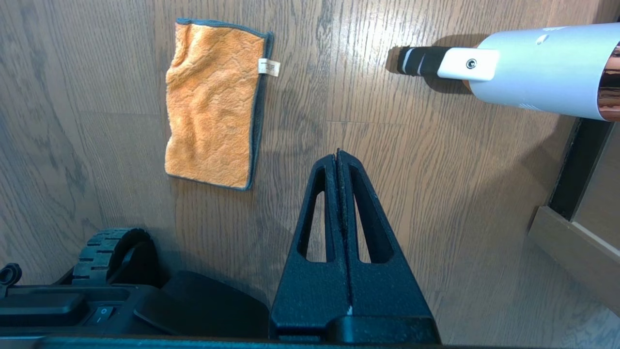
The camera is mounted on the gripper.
[request] Is the surface at [441, 287] further away from the camera than the surface at [55, 130]? Answer in JSON.
[reply] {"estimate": true}
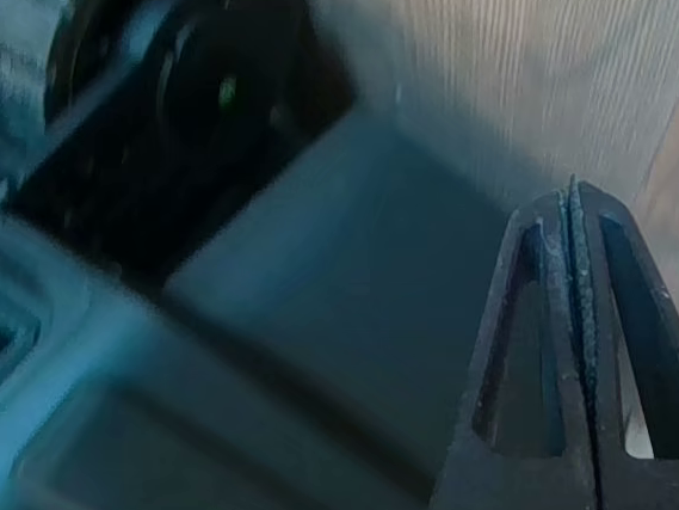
[request] Is the surface at [425, 210] further away from the camera than the surface at [199, 385]? Answer in JSON.
[reply] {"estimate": true}
